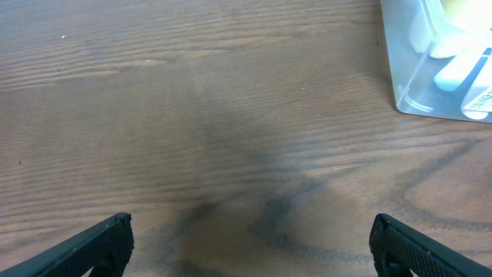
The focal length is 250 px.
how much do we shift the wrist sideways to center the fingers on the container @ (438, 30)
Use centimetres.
13.0 centimetres right

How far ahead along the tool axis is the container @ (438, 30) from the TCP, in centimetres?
~11.2 centimetres

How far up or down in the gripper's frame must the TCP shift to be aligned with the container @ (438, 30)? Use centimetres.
6.5 centimetres up

